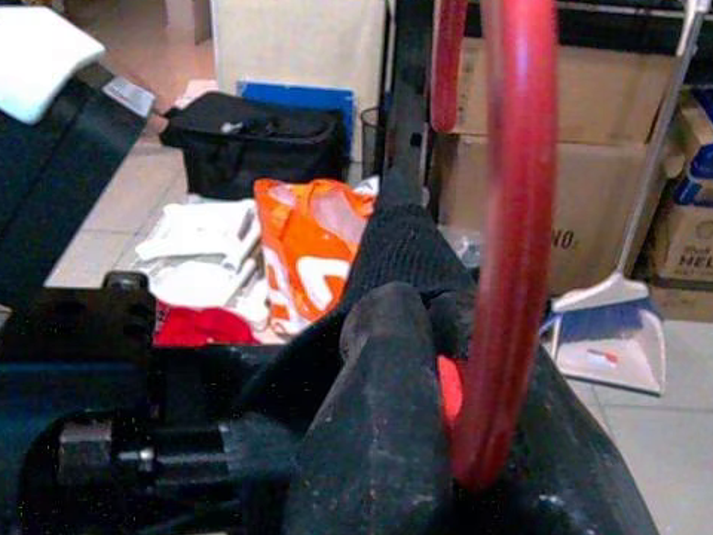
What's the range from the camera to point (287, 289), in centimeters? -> About 106.5 cm
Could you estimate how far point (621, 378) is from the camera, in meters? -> About 1.059 m
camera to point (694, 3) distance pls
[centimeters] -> About 89.8 cm
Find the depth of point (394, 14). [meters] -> About 1.029 m
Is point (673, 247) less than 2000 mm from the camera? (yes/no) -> Yes
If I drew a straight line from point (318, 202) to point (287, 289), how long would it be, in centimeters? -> About 16.5 cm
